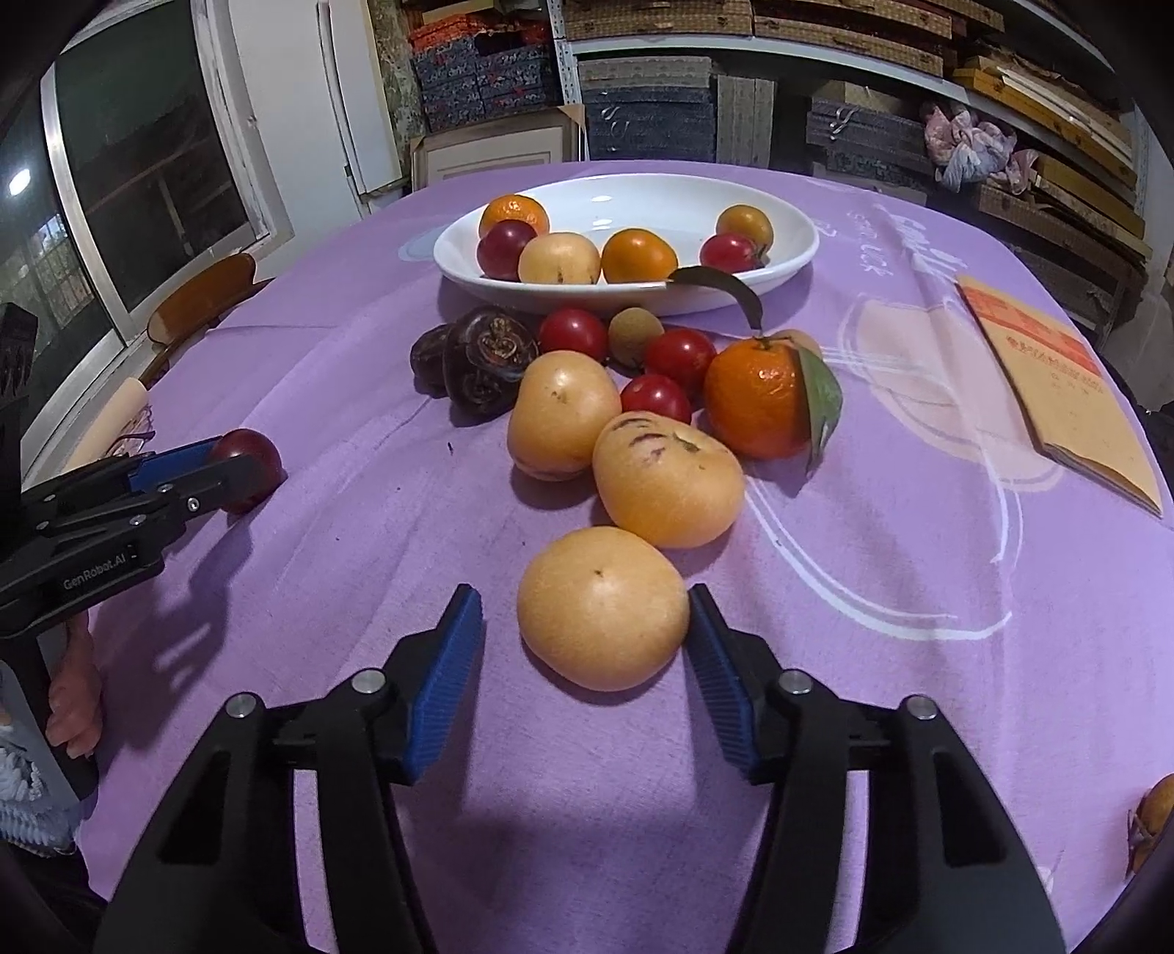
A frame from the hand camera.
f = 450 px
[request] Which lies at the greater depth: the pale yellow fruit at 601,601 or the white plate?
[reply] The white plate.
[request] Estimate the pale yellow fruit at 601,601's real width, not how big it looks in the image.
[reply] Approximately 4.3 centimeters.
